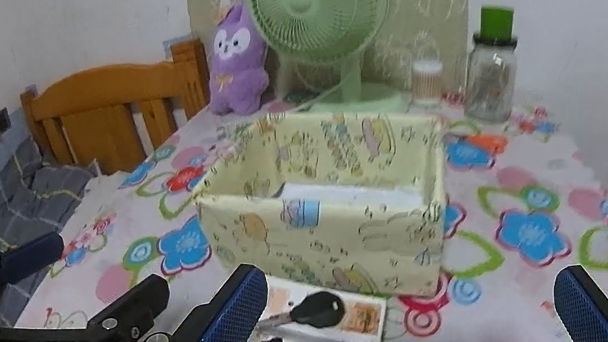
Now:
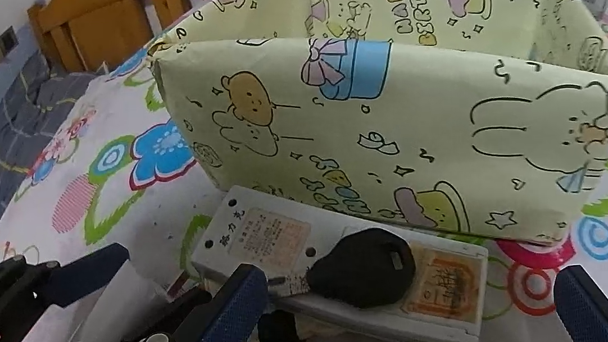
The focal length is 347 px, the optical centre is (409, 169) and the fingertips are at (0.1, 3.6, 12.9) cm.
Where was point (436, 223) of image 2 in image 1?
[358, 287]
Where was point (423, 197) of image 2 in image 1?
[348, 273]
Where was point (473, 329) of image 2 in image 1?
[375, 338]
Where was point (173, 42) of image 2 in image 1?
[206, 192]
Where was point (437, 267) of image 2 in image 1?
[356, 309]
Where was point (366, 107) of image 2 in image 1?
[311, 231]
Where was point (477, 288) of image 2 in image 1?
[379, 319]
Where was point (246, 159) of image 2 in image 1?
[251, 257]
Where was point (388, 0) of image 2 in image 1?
[328, 147]
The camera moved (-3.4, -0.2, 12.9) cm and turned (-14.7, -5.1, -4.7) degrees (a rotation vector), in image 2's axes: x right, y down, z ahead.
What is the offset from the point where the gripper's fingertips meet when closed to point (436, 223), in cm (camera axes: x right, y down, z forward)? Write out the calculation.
Same point in image 1: (358, 287)
Lens distortion: too large to triangulate
Depth by eye ≈ 16.0 cm
Right of the camera = (x − centre x) × depth / focal length = (436 − 409) × 16.0 / 347 = 1.2 cm
Down from the camera = (y − centre y) × depth / focal length = (223 − 169) × 16.0 / 347 = 2.5 cm
Offset = (right, down, depth) − fingertips = (1.2, 2.5, 16.0) − (0.1, 3.6, 12.9) = (1.1, -1.1, 3.1) cm
Is that point where the fingertips would close? no
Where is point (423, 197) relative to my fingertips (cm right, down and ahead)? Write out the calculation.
Same point in image 1: (348, 273)
Lens distortion: too large to triangulate
Depth by eye ≈ 14.7 cm
Right of the camera = (x − centre x) × depth / focal length = (423 − 409) × 14.7 / 347 = 0.6 cm
Down from the camera = (y − centre y) × depth / focal length = (197 − 169) × 14.7 / 347 = 1.2 cm
Offset = (right, down, depth) − fingertips = (0.6, 1.2, 14.7) − (0.1, 3.6, 12.9) = (0.5, -2.4, 1.8) cm
Is that point where the fingertips would close? no
